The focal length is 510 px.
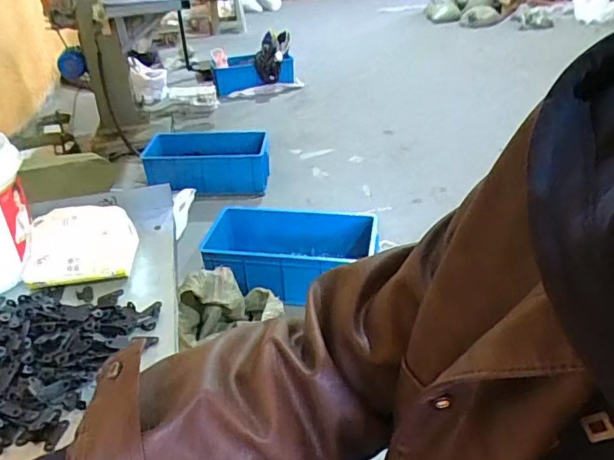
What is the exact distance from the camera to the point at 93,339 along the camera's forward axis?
0.50 meters

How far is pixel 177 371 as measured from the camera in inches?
12.96

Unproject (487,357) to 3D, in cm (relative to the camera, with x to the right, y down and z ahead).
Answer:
(7.5, 5.3, 21.7)

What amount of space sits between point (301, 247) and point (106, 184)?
759mm

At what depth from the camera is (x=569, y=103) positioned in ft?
0.76

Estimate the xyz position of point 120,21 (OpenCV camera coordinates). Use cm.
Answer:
(-93.1, -103.7, 248.8)

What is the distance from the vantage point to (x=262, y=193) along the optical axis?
2.63 m

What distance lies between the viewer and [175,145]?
239.6 cm

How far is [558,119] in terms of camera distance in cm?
23.1

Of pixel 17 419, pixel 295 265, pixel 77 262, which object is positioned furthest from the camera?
pixel 295 265

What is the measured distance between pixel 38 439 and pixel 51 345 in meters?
0.10

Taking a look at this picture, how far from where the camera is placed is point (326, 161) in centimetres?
288.0

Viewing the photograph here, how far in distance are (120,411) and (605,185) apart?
0.27 m

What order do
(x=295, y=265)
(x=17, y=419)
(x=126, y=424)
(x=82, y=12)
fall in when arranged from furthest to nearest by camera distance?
(x=82, y=12) → (x=295, y=265) → (x=17, y=419) → (x=126, y=424)

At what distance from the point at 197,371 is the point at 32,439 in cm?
21.1

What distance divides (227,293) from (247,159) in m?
1.11

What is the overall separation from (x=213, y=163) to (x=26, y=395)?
6.557ft

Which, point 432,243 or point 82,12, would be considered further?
point 82,12

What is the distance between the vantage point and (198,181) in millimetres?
2413

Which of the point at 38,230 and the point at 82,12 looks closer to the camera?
the point at 38,230

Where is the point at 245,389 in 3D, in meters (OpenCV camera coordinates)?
(-0.041, 0.106, 0.336)

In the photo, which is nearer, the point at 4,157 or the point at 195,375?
the point at 195,375

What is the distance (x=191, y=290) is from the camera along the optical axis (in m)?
1.45
